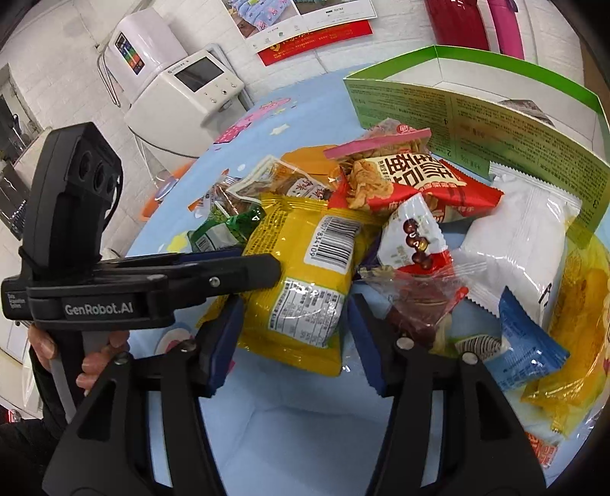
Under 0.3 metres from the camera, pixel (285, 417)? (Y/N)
Y.
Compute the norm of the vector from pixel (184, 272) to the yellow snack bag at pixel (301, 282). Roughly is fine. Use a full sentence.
Measured point to point, pixel (184, 272) and the yellow snack bag at pixel (301, 282) are 0.06 metres apart.
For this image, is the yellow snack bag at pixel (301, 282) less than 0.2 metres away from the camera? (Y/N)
Y.
